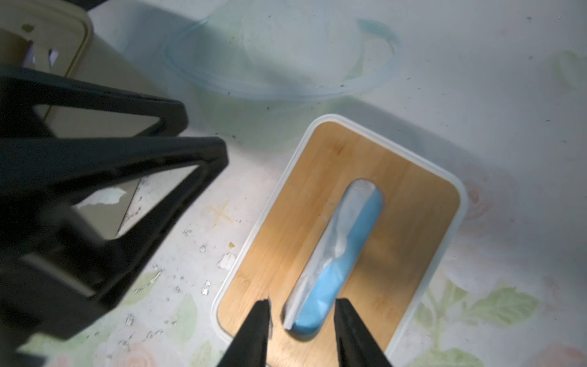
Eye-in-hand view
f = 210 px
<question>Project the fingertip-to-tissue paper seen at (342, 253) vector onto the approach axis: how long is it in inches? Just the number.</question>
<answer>1.9</answer>
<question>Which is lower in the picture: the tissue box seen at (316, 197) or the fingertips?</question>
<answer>the fingertips</answer>
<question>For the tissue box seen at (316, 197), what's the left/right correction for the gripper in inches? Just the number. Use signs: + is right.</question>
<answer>0.6</answer>
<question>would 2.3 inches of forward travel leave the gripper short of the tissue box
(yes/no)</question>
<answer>yes</answer>
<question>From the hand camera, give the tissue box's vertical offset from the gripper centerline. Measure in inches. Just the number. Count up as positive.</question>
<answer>0.6</answer>
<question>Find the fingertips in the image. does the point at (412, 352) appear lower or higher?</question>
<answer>lower</answer>
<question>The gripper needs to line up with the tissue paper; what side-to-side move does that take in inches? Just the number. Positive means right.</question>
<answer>1.3</answer>
